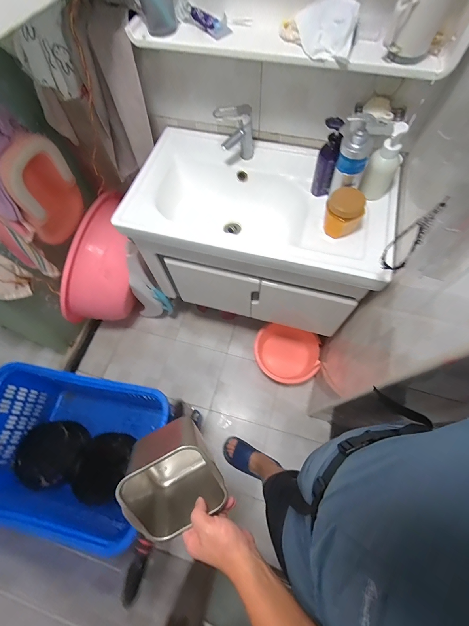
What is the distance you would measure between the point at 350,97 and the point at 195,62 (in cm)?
46.2

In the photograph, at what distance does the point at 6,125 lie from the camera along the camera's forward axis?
0.851 m

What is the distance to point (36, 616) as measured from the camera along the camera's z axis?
0.664 m

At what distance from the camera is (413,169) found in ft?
2.958

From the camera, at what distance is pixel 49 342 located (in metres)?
1.406

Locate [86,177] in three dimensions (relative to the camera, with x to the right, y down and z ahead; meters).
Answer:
(-0.685, -0.627, 1.291)

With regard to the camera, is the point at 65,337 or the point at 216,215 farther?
the point at 65,337

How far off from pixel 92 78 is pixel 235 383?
1.241 m

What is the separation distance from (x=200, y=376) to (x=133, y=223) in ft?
2.664

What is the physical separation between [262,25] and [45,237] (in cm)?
96.7

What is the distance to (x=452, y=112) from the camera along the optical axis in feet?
2.183

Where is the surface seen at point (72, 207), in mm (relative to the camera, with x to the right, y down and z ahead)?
(-656, -424, 1131)

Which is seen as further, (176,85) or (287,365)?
(287,365)

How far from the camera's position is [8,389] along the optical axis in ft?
3.433

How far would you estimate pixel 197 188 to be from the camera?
0.999 m

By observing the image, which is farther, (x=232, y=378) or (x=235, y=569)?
(x=232, y=378)

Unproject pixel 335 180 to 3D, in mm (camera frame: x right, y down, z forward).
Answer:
(279, -367, 774)

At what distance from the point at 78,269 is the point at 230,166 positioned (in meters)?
0.706

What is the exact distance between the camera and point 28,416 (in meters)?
1.123

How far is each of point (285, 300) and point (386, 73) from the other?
70.8cm

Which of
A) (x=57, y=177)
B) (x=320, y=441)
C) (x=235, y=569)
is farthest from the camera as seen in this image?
(x=320, y=441)

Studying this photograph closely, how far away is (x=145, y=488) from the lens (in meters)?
0.506

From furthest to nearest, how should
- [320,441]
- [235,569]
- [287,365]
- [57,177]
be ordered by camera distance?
[287,365] → [320,441] → [57,177] → [235,569]
